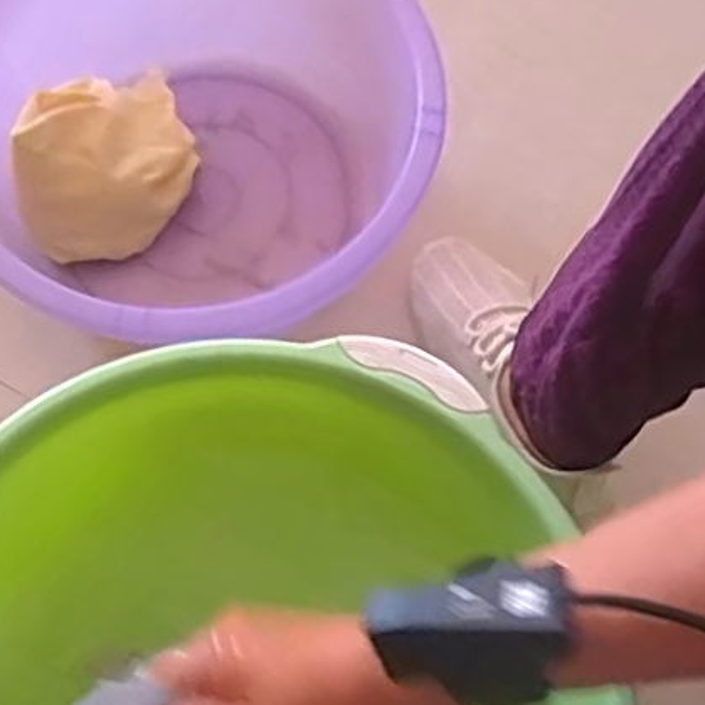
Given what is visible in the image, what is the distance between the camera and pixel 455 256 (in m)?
0.705

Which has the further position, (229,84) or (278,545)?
(229,84)

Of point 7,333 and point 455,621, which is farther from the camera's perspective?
point 7,333

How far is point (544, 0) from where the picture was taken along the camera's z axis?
2.781 ft

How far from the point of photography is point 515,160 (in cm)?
79.2

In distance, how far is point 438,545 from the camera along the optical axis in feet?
1.890

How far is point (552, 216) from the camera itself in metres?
0.777

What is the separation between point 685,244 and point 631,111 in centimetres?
40.9

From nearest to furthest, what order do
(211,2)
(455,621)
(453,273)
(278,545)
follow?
(455,621) < (278,545) < (453,273) < (211,2)

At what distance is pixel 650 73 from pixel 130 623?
0.591 meters

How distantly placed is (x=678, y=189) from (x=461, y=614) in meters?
0.217

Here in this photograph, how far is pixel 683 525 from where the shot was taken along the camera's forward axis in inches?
13.85

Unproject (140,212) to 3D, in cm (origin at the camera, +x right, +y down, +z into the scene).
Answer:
(-15.4, -10.0, 71.5)

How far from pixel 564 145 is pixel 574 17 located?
12.0 centimetres

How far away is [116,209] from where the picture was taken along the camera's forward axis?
706 millimetres

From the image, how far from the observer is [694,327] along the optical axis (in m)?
0.474

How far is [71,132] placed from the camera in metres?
0.689

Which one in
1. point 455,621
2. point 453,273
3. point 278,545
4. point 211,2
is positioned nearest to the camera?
point 455,621

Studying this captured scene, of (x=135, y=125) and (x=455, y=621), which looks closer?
(x=455, y=621)

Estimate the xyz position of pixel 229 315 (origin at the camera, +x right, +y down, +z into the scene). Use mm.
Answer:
(-76, -22, 601)

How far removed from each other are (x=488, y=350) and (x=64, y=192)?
313 millimetres

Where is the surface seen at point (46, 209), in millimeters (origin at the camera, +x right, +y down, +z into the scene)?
(-216, -99, 690)

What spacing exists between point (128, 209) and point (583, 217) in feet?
1.121
